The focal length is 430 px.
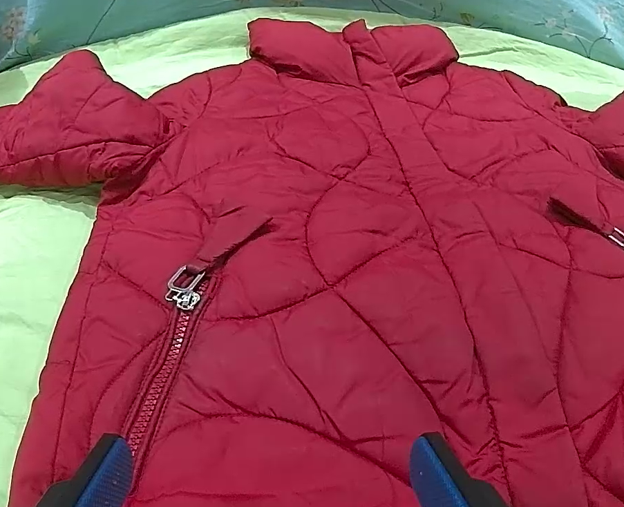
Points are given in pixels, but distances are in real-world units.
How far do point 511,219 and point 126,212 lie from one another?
27.7cm

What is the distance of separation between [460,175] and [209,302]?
0.772ft

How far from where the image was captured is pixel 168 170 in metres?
0.318

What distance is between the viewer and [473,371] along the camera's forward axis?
205 millimetres

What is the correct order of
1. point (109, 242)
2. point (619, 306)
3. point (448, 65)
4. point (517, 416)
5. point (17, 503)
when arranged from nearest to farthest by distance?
point (17, 503) → point (517, 416) → point (619, 306) → point (109, 242) → point (448, 65)

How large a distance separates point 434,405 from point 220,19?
1.832 feet

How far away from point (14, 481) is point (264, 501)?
12.4 cm

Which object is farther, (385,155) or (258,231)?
(385,155)

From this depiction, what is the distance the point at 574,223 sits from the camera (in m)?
0.280

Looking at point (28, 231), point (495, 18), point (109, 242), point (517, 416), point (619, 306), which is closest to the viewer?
point (517, 416)

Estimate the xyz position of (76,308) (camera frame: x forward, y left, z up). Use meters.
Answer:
(0.222, 0.138, -0.028)

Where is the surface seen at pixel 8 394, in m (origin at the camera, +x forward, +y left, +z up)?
(0.205, 0.188, -0.080)

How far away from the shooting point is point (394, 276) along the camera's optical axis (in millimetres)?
246

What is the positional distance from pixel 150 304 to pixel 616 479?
0.269 metres

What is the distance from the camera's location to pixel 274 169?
0.311 m

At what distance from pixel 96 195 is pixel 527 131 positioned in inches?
16.18

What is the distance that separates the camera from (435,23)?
1.863 ft

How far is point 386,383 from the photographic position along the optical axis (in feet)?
0.651

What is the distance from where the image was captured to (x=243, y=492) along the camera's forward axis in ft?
0.508

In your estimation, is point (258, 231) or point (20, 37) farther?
point (20, 37)

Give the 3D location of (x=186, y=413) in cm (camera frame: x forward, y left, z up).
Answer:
(18.5, 5.9, -7.4)

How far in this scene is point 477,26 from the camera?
58.1cm

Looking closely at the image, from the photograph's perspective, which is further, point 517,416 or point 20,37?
point 20,37
